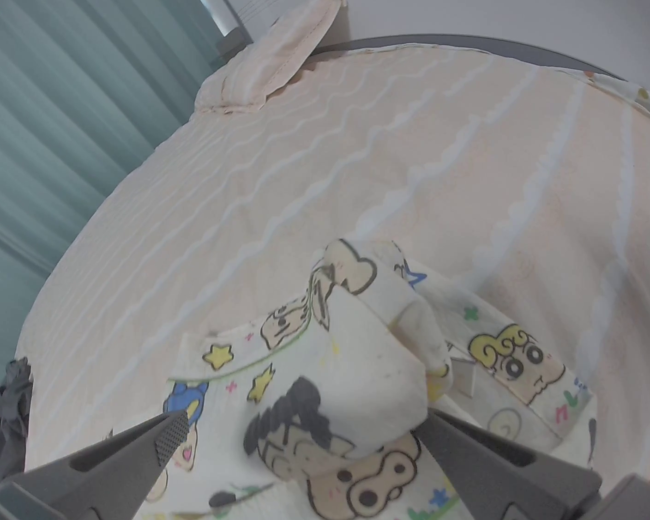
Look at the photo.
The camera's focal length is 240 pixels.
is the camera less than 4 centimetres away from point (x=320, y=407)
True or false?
False.
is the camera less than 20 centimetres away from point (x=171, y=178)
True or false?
False.
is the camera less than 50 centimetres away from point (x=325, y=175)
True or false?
True.
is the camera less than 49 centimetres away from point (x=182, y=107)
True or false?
False.
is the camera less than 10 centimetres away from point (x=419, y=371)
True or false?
True.
